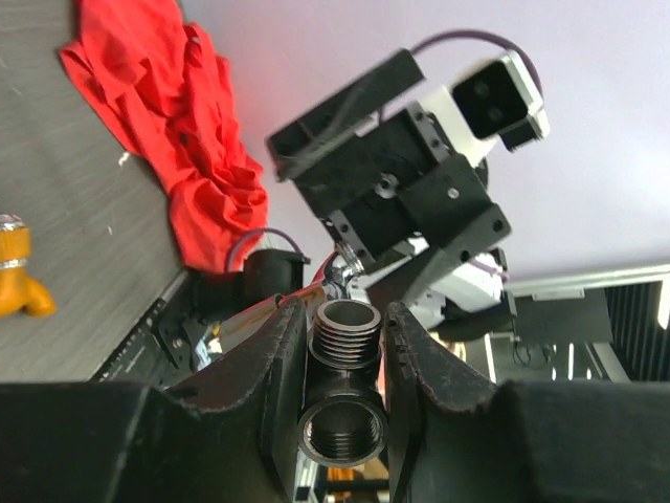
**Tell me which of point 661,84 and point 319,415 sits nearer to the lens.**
point 319,415

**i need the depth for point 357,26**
around 68.1 cm

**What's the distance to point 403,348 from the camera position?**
around 9.8 cm

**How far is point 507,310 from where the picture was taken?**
around 54.3 cm

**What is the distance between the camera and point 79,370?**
around 40.1 cm

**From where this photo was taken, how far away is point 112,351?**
around 44.3 cm

